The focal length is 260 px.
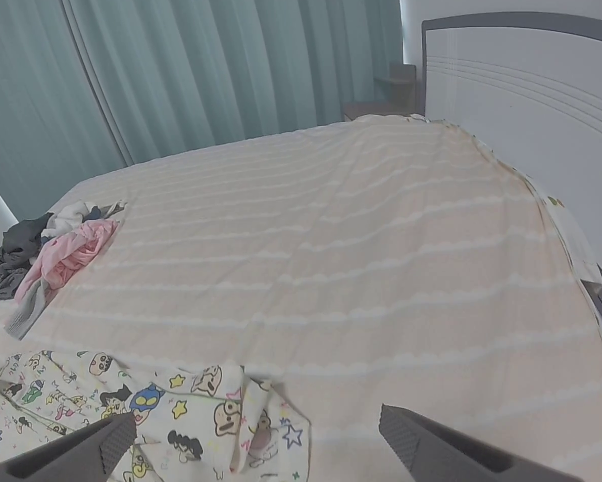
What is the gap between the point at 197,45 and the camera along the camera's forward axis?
1187 mm

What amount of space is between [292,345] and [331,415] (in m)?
0.106

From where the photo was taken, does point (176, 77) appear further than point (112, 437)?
Yes

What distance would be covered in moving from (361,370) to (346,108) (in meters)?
1.516

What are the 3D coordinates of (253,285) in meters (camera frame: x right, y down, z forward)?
(-0.080, 0.074, 0.432)

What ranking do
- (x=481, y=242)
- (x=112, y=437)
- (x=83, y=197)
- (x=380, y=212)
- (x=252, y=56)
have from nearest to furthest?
(x=112, y=437) < (x=481, y=242) < (x=380, y=212) < (x=83, y=197) < (x=252, y=56)

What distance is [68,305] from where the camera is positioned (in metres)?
0.426

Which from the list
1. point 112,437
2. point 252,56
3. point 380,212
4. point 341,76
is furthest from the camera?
point 341,76

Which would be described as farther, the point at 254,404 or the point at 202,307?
the point at 202,307

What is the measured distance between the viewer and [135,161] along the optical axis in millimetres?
1513

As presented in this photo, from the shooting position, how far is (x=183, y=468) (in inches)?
7.95

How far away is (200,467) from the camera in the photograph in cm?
20.6

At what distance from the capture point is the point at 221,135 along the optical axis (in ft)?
4.906

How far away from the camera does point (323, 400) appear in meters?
0.268

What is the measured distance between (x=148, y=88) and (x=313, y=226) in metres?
1.451

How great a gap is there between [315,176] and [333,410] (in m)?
0.591

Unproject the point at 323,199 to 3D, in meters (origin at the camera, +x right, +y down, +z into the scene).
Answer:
(0.053, -0.094, 0.607)

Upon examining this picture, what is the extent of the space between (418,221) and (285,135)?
910 mm

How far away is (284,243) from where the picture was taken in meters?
0.514

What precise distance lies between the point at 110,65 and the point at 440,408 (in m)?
1.976

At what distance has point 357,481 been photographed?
192 millimetres

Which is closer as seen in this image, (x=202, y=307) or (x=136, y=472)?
(x=136, y=472)

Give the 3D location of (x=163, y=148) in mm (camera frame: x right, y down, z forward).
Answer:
(-853, -624, 1508)
